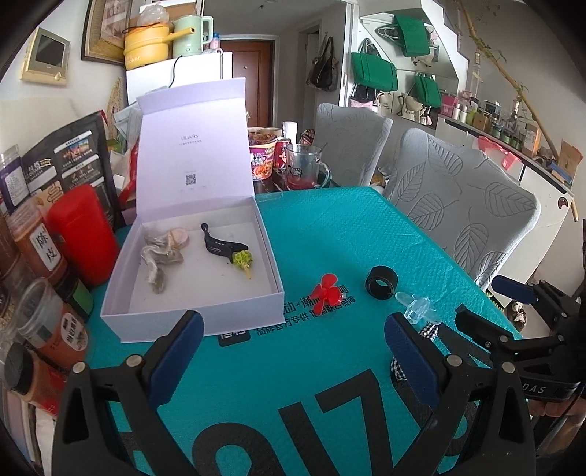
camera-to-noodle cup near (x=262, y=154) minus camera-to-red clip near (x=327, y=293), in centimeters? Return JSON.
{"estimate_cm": 27.1}
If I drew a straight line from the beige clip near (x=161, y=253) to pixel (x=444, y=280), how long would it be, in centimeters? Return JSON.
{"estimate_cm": 44.9}
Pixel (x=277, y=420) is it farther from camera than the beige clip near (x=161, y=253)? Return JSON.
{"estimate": false}
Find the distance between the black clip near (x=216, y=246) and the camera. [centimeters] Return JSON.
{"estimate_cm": 33.3}
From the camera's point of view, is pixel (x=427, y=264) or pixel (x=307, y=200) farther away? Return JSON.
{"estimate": "pixel (x=307, y=200)"}
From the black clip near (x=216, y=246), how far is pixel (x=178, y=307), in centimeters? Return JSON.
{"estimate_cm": 11.1}
